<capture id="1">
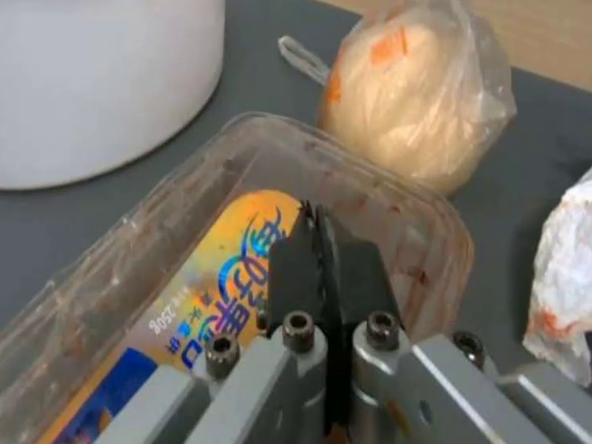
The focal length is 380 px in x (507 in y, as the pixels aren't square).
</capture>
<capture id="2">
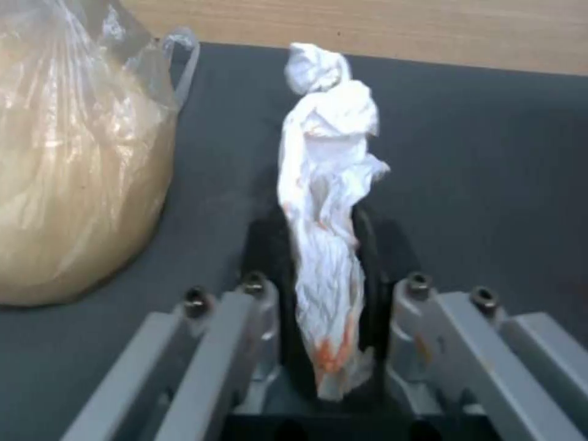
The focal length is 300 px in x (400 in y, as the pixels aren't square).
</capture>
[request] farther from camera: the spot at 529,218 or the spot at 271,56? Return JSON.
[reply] {"result": "spot at 271,56"}
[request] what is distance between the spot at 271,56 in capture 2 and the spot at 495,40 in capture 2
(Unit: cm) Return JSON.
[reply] {"result_cm": 18.9}
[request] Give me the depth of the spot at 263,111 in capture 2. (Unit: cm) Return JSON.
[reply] {"result_cm": 16.0}
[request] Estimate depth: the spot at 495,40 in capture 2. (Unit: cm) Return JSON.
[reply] {"result_cm": 24.1}
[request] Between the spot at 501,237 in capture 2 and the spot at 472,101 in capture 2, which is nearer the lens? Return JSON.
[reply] {"result": "spot at 501,237 in capture 2"}
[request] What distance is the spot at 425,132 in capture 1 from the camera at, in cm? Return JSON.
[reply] {"result_cm": 16.5}
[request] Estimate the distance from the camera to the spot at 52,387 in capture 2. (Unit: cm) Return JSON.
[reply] {"result_cm": 8.4}
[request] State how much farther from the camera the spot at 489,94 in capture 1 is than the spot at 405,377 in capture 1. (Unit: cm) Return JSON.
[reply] {"result_cm": 8.7}
